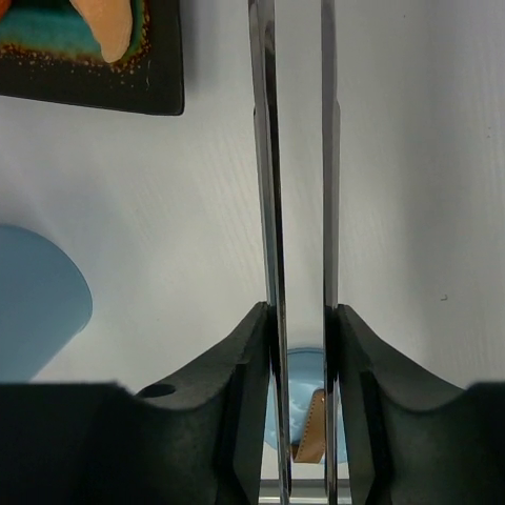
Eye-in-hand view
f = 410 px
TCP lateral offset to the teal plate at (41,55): 6 inches to the left.
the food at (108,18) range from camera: 8 inches.
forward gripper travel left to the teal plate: 6 inches.
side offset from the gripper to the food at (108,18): 4 inches to the left.
